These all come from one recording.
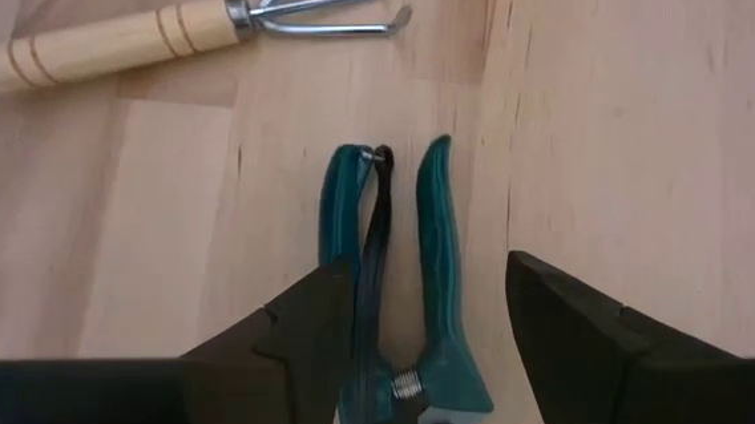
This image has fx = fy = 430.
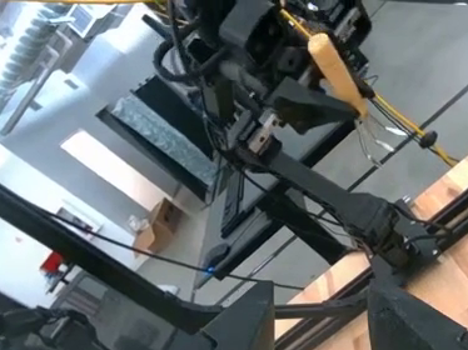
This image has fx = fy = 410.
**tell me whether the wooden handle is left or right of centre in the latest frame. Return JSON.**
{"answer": "right"}

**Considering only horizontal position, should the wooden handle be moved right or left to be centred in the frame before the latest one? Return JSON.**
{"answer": "right"}

